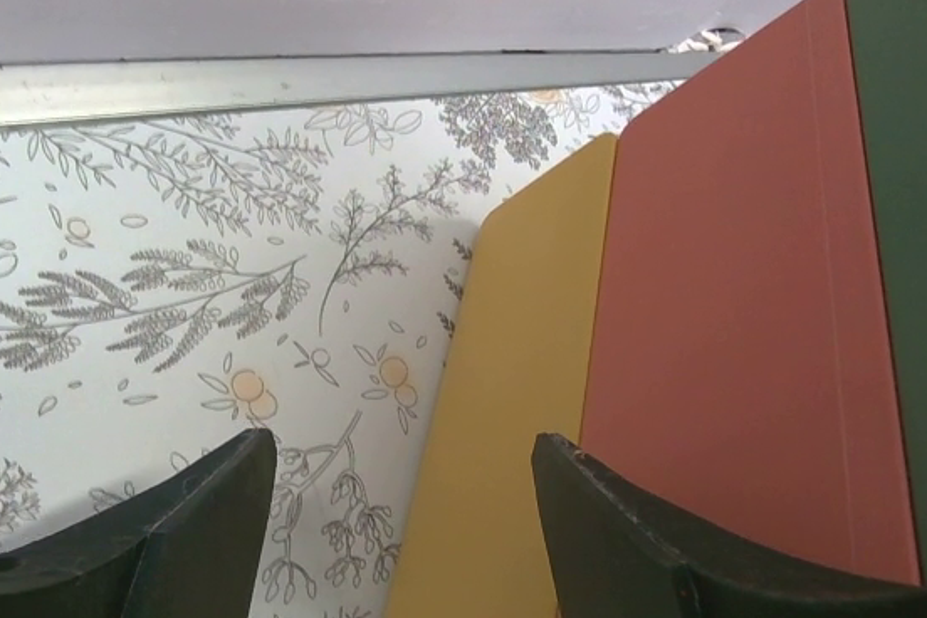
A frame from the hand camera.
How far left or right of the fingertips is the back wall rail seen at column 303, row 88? My estimate is 45 millimetres to the left.
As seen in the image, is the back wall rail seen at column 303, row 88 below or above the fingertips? In the image, the back wall rail seen at column 303, row 88 is above the fingertips.
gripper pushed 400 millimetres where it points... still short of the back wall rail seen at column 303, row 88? no
